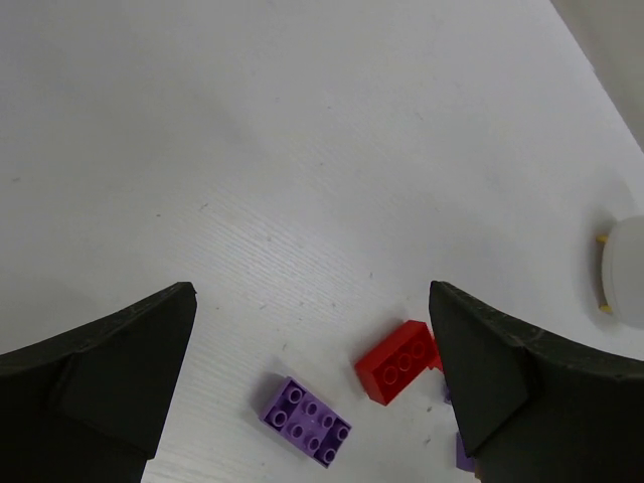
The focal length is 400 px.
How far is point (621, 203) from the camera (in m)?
0.547
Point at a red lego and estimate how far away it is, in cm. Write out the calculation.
Position in the image: (394, 362)
Endpoints: (382, 340), (412, 380)
Span in the image = √((412 - 382)² + (380 - 340)²) = 50 px
Actual span ≈ 3.6 cm
Distance = focal length · actual span / span in the image = 400 · 3.6 / 50 = 28.8 cm
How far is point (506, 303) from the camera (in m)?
0.397
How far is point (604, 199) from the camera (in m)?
0.521
